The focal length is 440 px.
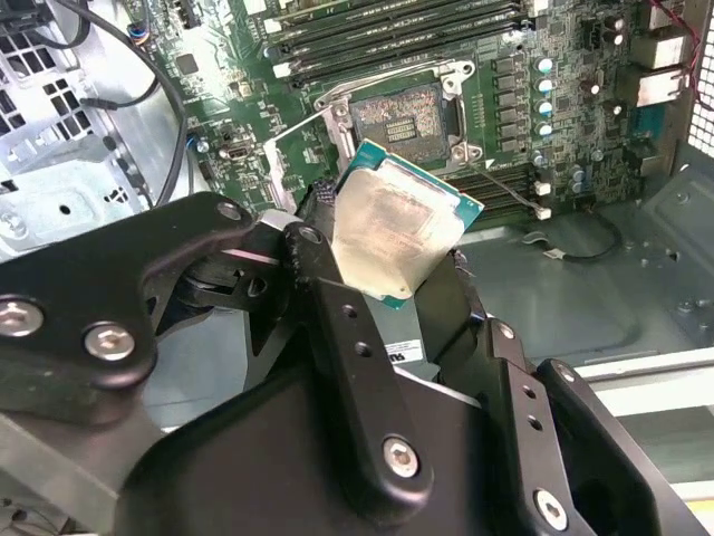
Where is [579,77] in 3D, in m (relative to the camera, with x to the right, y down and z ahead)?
(0.140, -0.118, 0.274)

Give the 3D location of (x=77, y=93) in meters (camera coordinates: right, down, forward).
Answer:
(-0.185, -0.115, 0.292)

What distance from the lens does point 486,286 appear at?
0.970 ft

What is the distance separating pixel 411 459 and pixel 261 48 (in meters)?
0.268

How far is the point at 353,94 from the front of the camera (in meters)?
0.280

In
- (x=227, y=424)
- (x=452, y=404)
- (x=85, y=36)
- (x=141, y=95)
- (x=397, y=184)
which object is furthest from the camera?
(x=141, y=95)

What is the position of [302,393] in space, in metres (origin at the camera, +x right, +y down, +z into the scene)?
(-0.009, 0.021, 0.073)

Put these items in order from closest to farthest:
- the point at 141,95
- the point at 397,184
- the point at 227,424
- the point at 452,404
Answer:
the point at 227,424
the point at 452,404
the point at 397,184
the point at 141,95

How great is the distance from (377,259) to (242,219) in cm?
5.9

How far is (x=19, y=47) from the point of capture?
10.02 inches

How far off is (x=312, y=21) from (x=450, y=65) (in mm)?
86

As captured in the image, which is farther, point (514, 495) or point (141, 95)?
point (141, 95)

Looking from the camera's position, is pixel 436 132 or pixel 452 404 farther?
pixel 436 132

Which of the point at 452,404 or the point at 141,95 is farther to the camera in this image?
the point at 141,95

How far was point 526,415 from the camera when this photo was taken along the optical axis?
8.5 centimetres

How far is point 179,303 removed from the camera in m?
0.099

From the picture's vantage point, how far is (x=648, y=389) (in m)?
0.217

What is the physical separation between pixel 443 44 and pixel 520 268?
15.2 cm

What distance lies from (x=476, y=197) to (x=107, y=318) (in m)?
0.293

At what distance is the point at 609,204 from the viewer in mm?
323

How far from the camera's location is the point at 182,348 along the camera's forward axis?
0.317 meters

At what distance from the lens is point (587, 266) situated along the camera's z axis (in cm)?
28.4

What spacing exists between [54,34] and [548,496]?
14.12 inches
